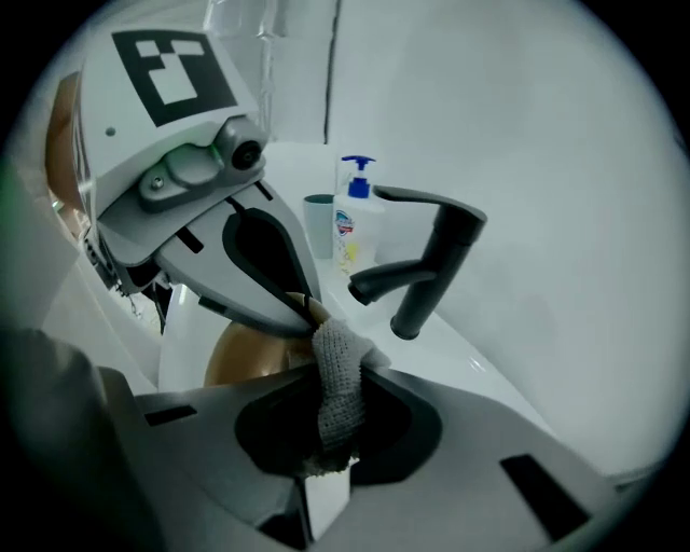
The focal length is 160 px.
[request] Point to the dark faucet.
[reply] (431, 270)
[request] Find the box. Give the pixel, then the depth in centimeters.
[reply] I don't see the box anywhere in the frame.
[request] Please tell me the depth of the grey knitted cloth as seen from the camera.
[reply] 7.4 cm
